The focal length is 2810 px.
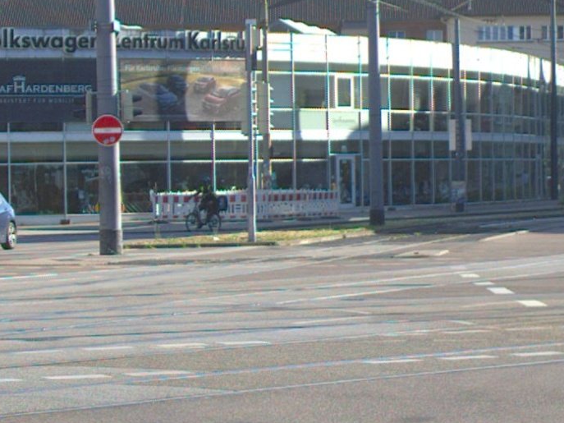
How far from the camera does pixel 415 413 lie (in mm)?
18468

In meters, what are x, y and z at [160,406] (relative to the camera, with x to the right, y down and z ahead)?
(-0.82, 1.30, 18.96)

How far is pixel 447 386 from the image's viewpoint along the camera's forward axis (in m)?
20.4

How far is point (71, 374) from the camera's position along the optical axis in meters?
21.9

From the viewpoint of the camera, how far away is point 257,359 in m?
23.5

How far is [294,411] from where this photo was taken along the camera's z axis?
18.7 metres

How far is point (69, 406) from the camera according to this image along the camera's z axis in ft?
61.8

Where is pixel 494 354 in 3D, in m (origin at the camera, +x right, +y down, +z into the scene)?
(1.79, 1.19, 23.65)

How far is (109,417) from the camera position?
714 inches

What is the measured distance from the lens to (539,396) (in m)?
19.8

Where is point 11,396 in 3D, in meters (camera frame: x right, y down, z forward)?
(-1.89, 1.29, 19.64)

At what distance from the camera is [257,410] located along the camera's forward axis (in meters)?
18.6
